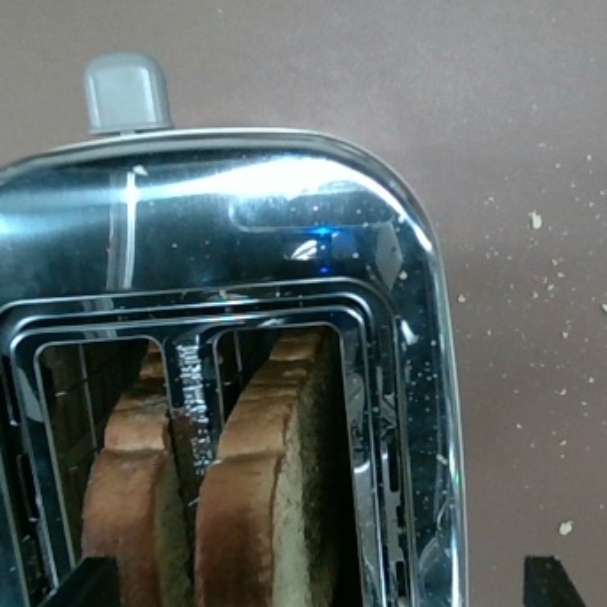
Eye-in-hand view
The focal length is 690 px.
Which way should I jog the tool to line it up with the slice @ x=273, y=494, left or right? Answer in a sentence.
Aligning the TCP with the slice @ x=273, y=494 requires a shift to the left.
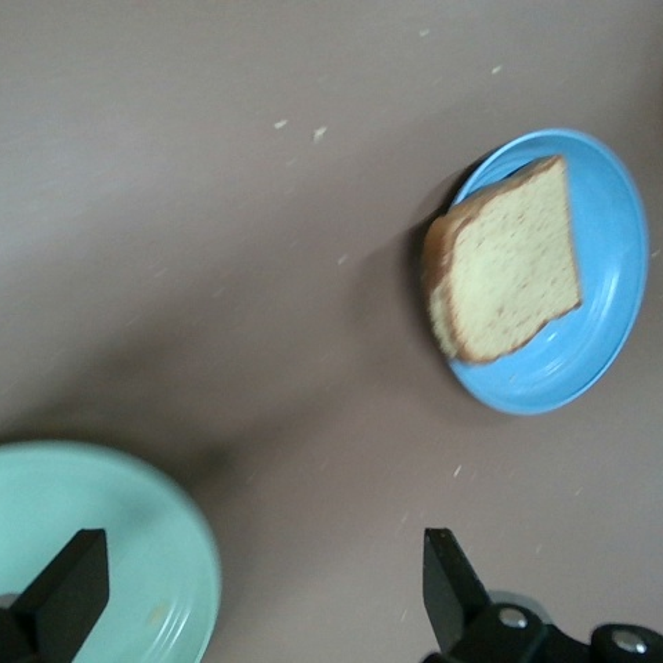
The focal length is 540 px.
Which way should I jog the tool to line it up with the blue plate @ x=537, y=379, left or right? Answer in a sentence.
Aligning the TCP with the blue plate @ x=537, y=379 requires a shift to the right.
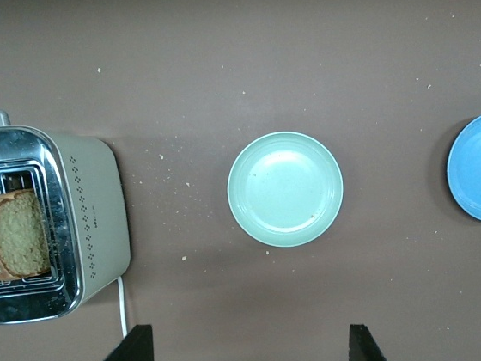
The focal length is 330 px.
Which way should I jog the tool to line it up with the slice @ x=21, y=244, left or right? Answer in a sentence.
Aligning the TCP with the slice @ x=21, y=244 requires a shift to the left.
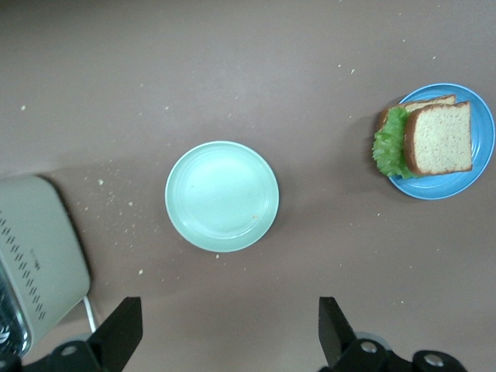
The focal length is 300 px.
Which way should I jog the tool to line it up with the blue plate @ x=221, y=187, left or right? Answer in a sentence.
Aligning the TCP with the blue plate @ x=221, y=187 requires a shift to the left.
